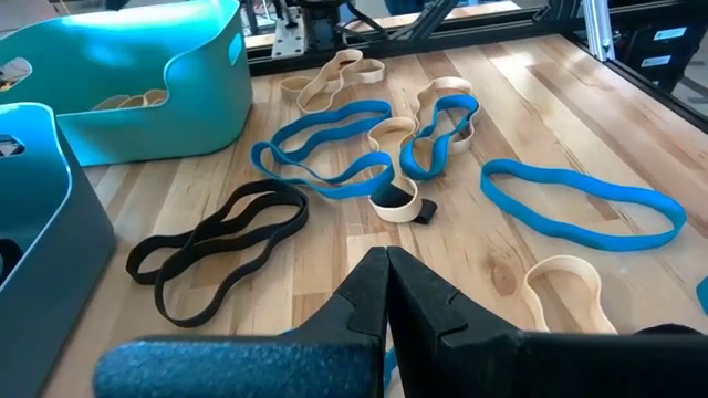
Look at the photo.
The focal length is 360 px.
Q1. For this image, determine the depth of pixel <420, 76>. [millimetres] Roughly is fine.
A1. Its depth is about 492 millimeters.

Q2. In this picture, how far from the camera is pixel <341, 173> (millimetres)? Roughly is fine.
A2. 360 millimeters from the camera.

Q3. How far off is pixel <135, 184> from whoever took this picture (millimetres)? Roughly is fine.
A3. Close to 383 millimeters.

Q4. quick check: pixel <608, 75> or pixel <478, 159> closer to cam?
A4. Pixel <478, 159> is nearer.

